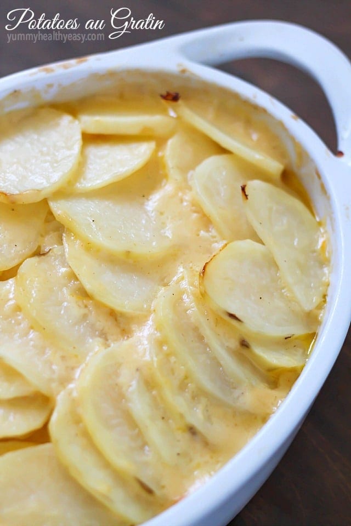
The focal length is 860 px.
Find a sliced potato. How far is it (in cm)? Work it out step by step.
Position in the image: (115, 417)
Opposite edges: (93, 355), (158, 493)
Apparent size = √((158 − 93)² + (493 − 355)²) = 153 px
Real size ≈ 7.0 cm
Distance from the camera = focal length × real size ÷ apparent size = 860 × 7.0 ÷ 153 = 39.3 cm
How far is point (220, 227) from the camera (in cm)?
45.7
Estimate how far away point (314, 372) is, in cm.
39.9
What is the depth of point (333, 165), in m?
0.469
